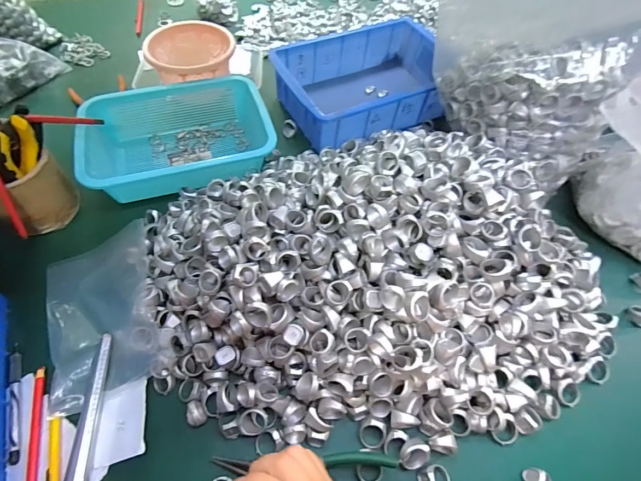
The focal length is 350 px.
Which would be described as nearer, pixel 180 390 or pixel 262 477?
pixel 262 477

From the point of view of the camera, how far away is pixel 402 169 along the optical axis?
15.94 inches

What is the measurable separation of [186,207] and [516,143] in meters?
0.45

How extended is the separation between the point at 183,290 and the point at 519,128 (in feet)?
1.53

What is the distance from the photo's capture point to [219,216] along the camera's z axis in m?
0.39

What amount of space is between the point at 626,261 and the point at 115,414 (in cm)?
65.4

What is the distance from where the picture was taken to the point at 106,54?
683 millimetres

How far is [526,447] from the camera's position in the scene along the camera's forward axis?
36.2cm

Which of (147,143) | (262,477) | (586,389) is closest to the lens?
(262,477)

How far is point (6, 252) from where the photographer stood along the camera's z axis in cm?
44.1

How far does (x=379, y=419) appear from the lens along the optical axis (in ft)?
1.17

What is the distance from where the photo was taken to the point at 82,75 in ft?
2.15

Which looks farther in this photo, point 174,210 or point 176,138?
point 176,138

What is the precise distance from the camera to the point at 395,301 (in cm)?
34.5

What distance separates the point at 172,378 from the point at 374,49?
0.67m

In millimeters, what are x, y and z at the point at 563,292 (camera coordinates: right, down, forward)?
(273, 60, 418)

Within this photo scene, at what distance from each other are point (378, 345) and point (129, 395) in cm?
26.1

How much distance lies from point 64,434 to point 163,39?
59.6 centimetres

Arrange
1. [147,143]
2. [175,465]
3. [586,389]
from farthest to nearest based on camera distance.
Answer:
1. [147,143]
2. [586,389]
3. [175,465]

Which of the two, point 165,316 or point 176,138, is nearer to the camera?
point 165,316

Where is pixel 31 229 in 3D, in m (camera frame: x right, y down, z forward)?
(-0.387, -0.014, 0.442)

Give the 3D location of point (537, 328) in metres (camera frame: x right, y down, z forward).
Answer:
(0.237, 0.097, 0.403)

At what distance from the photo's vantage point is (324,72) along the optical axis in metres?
0.68
